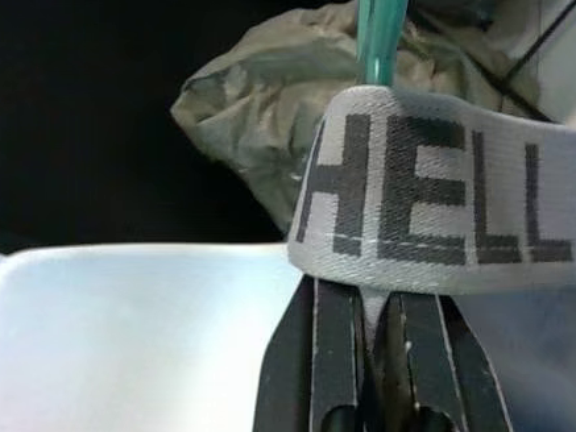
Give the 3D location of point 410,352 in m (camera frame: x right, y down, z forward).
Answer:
(0.017, 0.019, 0.075)

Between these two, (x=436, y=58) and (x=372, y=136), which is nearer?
(x=372, y=136)

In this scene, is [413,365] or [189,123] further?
[189,123]

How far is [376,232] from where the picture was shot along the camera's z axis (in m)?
0.087

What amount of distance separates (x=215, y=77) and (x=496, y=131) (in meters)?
0.905

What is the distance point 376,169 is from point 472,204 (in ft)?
0.064

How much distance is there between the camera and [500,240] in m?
0.098

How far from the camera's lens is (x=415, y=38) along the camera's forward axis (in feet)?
2.932

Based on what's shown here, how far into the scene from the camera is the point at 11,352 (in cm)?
72.1

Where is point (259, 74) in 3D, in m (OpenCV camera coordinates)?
(-0.051, -0.249, 0.927)

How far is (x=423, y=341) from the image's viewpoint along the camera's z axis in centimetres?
7.7

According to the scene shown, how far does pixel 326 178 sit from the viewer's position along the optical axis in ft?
0.300

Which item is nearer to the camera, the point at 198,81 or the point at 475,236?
the point at 475,236

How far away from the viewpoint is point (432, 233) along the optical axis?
88mm

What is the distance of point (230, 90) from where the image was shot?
3.076 feet

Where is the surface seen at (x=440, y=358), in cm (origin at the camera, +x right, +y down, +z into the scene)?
(2.1, 1.9, 7.3)

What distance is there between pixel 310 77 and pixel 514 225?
81.4 cm

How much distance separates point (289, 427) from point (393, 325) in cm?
2.5

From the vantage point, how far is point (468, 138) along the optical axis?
92 mm

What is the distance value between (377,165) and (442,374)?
0.112 feet

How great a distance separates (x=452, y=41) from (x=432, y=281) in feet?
2.919

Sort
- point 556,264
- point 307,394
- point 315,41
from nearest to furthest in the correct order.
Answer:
point 307,394, point 556,264, point 315,41

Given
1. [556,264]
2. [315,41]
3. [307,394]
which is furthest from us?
[315,41]
